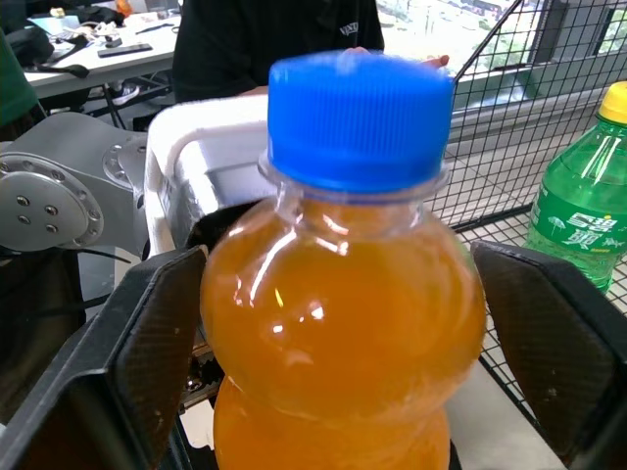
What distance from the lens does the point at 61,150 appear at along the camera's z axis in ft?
0.604

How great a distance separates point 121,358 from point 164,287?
0.056ft

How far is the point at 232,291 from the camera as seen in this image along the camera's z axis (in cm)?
7.6

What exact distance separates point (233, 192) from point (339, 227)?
3.1 centimetres

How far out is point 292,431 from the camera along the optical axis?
3.27 inches

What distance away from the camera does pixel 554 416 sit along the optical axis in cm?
6.9

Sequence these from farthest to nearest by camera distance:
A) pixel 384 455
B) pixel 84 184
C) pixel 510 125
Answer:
pixel 510 125 > pixel 84 184 > pixel 384 455

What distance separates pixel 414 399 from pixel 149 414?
47 millimetres

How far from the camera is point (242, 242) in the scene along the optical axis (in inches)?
3.13

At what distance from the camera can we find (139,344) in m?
0.061

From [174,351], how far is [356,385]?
3.5 centimetres

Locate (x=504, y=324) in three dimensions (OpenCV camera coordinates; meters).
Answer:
(0.043, 0.020, 0.085)

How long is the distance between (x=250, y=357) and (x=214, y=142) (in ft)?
0.168

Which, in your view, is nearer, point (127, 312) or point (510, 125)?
point (127, 312)

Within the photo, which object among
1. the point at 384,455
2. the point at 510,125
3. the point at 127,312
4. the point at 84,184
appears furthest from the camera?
the point at 510,125

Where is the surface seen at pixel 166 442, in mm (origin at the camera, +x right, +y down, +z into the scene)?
(-26, 38, 69)

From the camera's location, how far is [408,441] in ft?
0.282

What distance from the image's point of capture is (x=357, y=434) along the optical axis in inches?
3.04

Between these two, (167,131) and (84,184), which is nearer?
(167,131)

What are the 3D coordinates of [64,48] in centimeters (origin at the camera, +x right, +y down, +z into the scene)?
(-74.4, -56.2, 116.9)

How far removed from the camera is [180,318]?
7.9 cm

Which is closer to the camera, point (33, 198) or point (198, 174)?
point (198, 174)

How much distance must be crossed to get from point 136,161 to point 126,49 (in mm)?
1145
